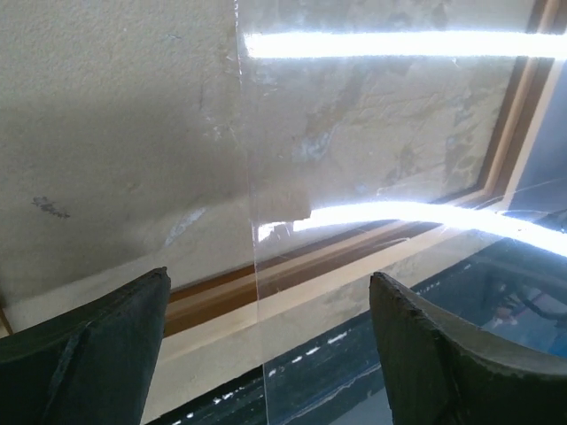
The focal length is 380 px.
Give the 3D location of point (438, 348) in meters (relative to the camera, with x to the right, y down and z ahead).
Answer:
(0.034, 0.030, 0.082)

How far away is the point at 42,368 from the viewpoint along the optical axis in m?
0.070

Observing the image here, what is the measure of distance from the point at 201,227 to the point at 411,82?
0.131 metres

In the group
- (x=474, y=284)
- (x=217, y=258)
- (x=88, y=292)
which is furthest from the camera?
(x=474, y=284)

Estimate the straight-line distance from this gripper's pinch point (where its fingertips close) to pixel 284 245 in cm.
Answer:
5.5

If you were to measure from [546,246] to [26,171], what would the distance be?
50.1 centimetres

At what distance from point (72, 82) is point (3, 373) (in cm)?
9.0

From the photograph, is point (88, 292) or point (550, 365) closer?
point (550, 365)

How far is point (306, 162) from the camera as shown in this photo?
0.605ft

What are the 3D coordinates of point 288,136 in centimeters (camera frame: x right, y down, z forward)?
(0.2, -3.4, 17.2)

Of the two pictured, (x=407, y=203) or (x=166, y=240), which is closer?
(x=166, y=240)

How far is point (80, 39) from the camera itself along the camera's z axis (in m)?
0.114

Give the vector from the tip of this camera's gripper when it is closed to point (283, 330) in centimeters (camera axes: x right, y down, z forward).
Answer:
(0.6, 4.8, 8.9)

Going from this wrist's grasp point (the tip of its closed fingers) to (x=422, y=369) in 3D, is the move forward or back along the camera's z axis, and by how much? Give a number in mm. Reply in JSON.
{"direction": "back", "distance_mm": 58}

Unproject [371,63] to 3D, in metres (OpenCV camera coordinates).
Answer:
(0.041, -0.070, 0.178)

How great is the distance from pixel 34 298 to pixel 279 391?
18.7 centimetres

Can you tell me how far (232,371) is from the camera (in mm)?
228

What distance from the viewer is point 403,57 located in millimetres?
187

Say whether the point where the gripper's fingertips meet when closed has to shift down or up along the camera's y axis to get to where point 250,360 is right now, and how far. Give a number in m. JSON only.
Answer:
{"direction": "down", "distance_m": 0.065}

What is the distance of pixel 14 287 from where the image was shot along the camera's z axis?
0.449ft

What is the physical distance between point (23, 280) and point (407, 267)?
24.1 cm

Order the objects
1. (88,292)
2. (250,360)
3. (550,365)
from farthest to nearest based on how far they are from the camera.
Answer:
(250,360) > (88,292) > (550,365)

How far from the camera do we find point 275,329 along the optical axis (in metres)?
0.231

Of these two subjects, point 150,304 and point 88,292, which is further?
point 88,292

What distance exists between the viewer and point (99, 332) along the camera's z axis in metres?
0.091

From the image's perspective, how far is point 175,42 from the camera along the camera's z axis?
129 mm

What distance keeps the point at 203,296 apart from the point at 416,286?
20.0cm
